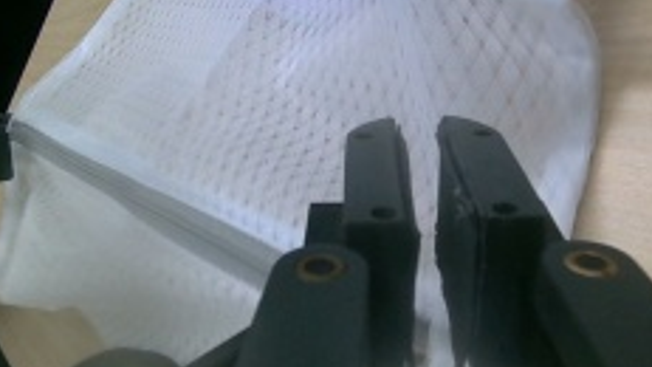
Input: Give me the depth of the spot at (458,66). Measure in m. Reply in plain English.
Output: The spot at (458,66) is at a depth of 0.172m.
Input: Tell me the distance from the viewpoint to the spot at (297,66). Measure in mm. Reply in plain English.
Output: In camera coordinates, the spot at (297,66) has a depth of 239mm.
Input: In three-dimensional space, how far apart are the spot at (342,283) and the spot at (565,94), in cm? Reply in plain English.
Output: The actual distance between the spot at (342,283) and the spot at (565,94) is close to 11.0cm.
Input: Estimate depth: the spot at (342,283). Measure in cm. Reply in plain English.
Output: The camera is separated from the spot at (342,283) by 6.2cm.
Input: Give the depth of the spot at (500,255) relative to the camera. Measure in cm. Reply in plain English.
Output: Looking through the camera, the spot at (500,255) is about 7.2cm away.
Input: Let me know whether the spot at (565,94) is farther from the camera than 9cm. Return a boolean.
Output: True
